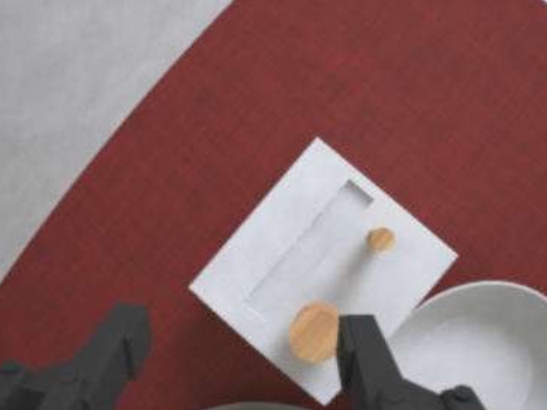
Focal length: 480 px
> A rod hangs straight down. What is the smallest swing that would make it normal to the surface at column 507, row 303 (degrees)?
46
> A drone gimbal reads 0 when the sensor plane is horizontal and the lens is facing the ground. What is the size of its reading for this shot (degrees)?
9
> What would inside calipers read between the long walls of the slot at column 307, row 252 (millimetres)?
17
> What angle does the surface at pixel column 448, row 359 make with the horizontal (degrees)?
0
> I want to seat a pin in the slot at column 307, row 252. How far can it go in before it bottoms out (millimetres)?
4
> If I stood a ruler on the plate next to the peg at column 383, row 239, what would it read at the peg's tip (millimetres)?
48
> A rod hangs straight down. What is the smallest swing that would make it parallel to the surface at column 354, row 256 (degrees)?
90
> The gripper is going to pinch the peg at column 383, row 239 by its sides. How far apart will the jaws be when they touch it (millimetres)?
10
